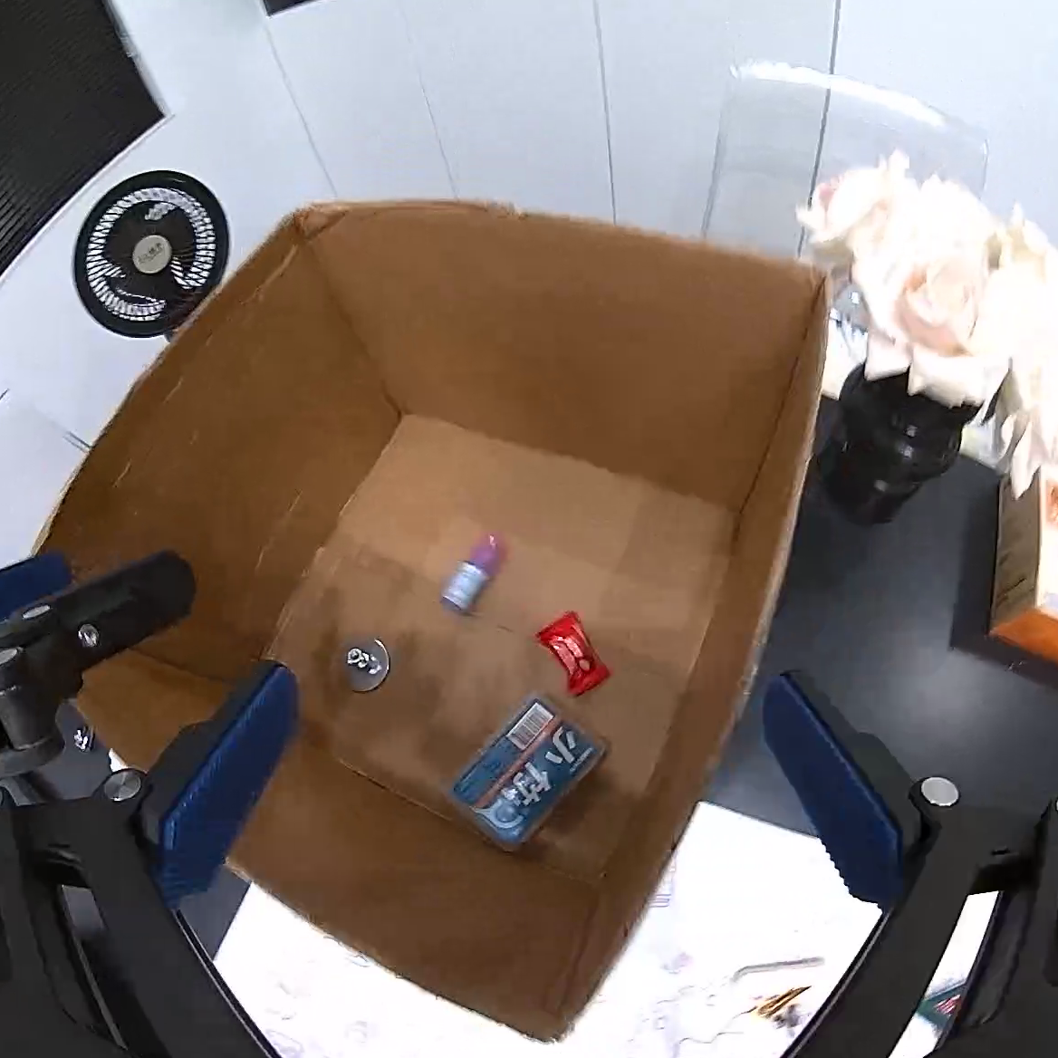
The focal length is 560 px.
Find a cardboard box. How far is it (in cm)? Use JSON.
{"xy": [408, 379], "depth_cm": 39.8}
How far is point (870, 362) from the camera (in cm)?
22.2
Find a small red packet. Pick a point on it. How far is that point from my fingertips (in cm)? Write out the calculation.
Where the fingertips would meet: at (532, 663), depth ≈ 12.9 cm
Small red packet: at (563, 633), depth ≈ 33.4 cm
Ahead = object depth - fingertip depth = 33.4 - 12.9 = 20.5 cm
Right of the fingertips ≈ 2.1 cm
Down from the fingertips ≈ 3.9 cm
Straight-line distance = √(ahead² + right² + down²) = √(20.5² + 2.1² + 3.9²) = 21.0 cm
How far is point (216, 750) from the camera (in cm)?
7.7
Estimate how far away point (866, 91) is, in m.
0.56
